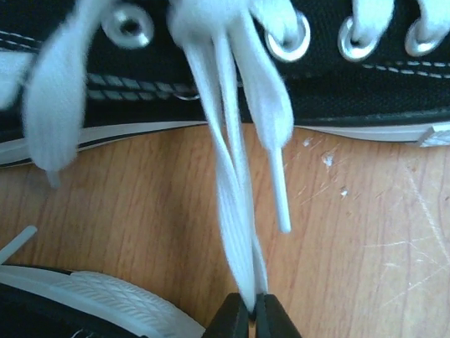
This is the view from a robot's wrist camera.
**Question:** If x increases rightward in the image, is the image x of the metal eyelet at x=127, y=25 minus the image x of the shoe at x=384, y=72 negative or positive?
**Answer:** negative

**Question:** Someone behind the camera has a finger on the metal eyelet. Should I tell them to slide it right or left to reach the shoe?
**Answer:** right

